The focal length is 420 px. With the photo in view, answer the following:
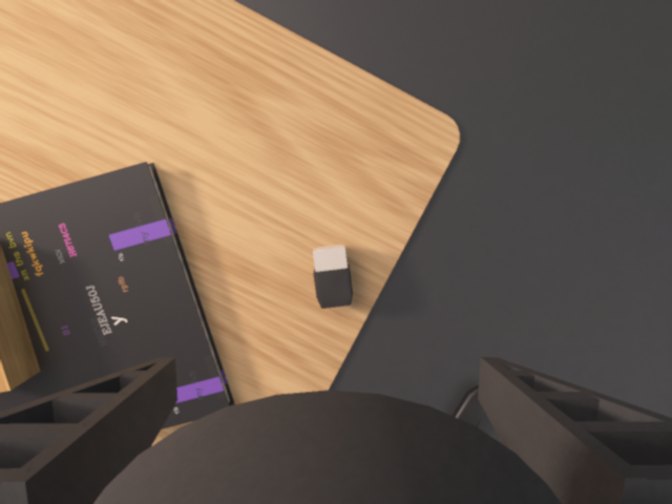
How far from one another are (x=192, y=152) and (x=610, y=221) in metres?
0.226

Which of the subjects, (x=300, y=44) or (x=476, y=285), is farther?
(x=476, y=285)

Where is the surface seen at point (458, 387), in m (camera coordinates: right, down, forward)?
(0.070, 0.078, 0.241)

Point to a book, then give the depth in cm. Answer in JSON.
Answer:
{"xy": [108, 290], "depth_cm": 21.9}

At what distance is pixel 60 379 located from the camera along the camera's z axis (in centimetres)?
22.6

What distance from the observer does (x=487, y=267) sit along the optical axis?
0.230 m

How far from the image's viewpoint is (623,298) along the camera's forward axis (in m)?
0.234

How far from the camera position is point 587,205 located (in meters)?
0.225

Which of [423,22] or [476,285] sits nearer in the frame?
[423,22]

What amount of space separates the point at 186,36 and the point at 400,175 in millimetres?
128

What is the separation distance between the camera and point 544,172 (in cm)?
22.2

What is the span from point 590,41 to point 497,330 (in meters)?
0.157

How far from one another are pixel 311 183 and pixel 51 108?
0.448 feet

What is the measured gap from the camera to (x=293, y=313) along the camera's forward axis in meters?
0.231

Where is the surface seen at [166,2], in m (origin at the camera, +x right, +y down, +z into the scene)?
(-0.083, -0.122, 0.206)

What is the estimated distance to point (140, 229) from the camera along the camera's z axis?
214 mm

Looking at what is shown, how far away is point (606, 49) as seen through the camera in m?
0.213

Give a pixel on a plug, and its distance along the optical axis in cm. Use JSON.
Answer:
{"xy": [332, 276], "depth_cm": 21.1}
